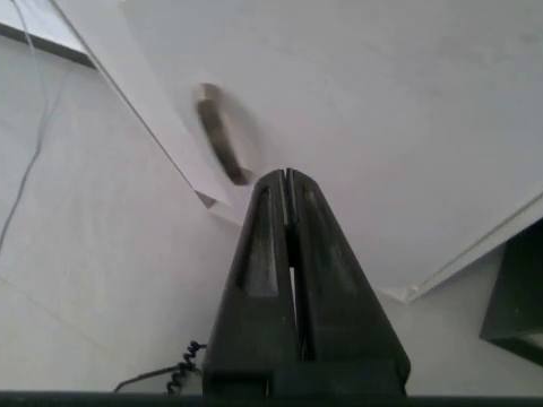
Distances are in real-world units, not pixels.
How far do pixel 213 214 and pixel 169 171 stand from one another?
0.187 m

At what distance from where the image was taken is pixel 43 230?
3.321 ft

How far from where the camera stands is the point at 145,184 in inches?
38.99

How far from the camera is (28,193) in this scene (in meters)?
1.065

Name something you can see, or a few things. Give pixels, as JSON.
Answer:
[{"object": "door handle", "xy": [222, 143]}]

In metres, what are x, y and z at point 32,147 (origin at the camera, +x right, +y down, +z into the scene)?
(-0.751, -0.176, 1.126)

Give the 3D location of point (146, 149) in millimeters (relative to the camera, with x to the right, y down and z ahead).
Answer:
(-352, -151, 1026)

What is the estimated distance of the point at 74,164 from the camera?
1.068 metres

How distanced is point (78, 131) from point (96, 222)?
316mm

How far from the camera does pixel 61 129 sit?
1.120 metres

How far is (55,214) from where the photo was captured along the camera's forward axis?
1021mm

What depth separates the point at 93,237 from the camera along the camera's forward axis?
3.173ft

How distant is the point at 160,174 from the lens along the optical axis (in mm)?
992
